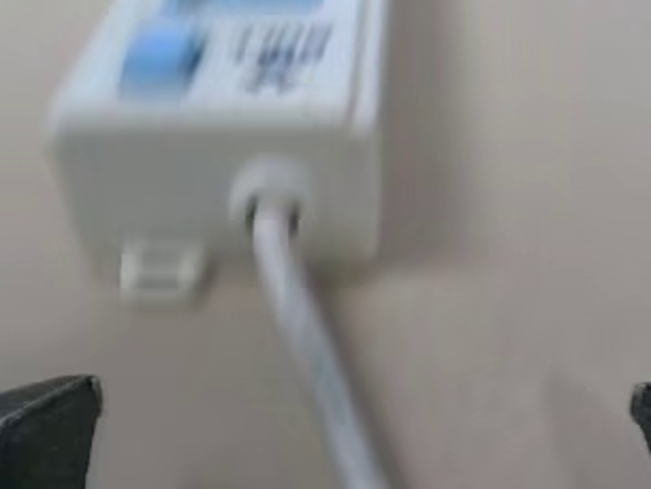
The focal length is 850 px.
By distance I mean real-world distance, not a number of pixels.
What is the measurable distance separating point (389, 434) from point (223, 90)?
2.78 inches

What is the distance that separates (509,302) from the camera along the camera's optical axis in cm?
17.8

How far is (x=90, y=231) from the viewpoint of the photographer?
17.2cm

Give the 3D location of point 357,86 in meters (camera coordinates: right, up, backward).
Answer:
(0.006, 0.030, -0.165)

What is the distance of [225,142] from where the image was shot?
158 millimetres

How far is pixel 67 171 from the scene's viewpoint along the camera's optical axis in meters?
0.163

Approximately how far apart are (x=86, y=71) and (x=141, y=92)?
0.015 meters

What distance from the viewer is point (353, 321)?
0.173m

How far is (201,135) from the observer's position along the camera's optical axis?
0.157 m

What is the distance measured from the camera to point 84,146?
0.521 feet

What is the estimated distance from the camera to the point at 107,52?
0.565 feet

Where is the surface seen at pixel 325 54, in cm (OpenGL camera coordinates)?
(0.0, 3.7, -17.1)

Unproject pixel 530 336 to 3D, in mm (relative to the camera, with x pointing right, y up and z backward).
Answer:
(41, -19, -170)

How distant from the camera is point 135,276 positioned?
175 mm
